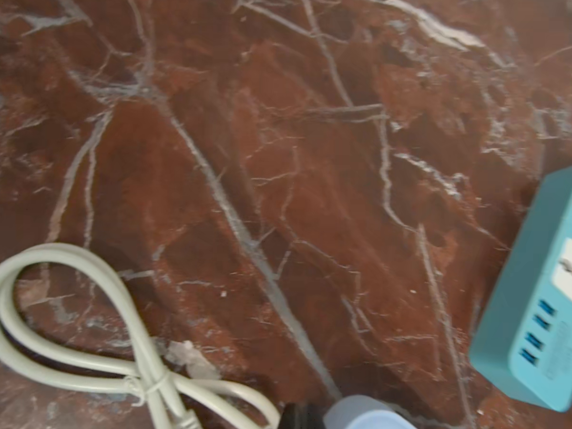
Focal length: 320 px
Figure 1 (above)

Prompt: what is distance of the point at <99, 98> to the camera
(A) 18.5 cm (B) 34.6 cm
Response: (A) 18.5 cm

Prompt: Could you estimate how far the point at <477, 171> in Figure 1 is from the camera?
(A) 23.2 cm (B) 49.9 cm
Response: (A) 23.2 cm

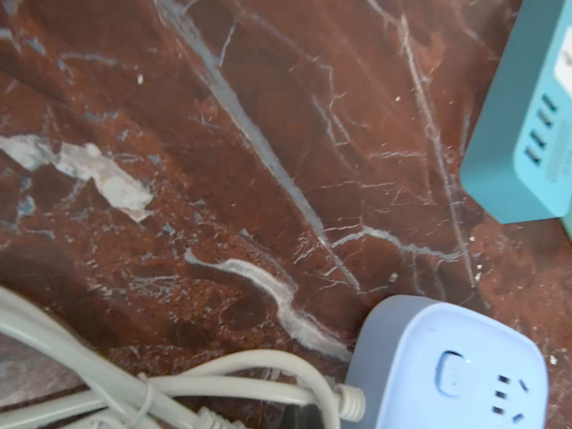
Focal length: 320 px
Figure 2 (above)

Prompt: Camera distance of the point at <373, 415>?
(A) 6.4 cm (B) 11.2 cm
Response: (B) 11.2 cm

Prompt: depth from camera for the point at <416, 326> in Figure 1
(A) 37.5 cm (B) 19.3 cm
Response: (B) 19.3 cm

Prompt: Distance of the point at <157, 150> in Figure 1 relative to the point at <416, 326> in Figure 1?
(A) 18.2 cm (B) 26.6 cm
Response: (A) 18.2 cm

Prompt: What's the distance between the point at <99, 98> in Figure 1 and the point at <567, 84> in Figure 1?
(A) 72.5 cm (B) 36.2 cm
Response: (B) 36.2 cm

